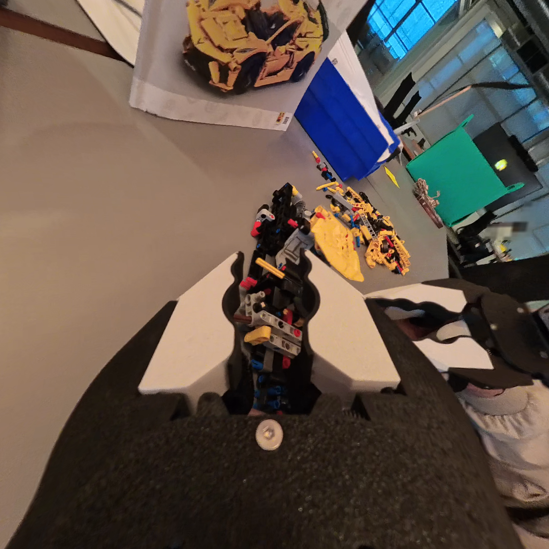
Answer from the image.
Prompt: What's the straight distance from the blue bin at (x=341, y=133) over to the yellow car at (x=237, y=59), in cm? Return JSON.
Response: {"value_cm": 26.9}

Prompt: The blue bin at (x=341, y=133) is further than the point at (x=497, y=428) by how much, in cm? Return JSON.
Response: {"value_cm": 15.1}

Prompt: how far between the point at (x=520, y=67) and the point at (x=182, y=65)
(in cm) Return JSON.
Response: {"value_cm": 749.2}

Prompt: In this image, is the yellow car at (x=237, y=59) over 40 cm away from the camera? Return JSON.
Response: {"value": false}

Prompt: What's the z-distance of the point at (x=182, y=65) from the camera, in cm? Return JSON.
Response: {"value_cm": 19.7}

